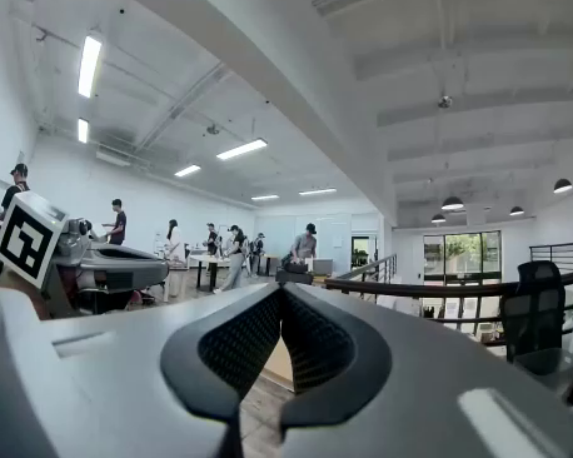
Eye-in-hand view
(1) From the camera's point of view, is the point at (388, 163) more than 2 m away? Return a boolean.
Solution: True
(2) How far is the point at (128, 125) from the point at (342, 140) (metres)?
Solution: Around 5.02 m.
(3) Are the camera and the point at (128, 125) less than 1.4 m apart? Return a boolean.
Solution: False
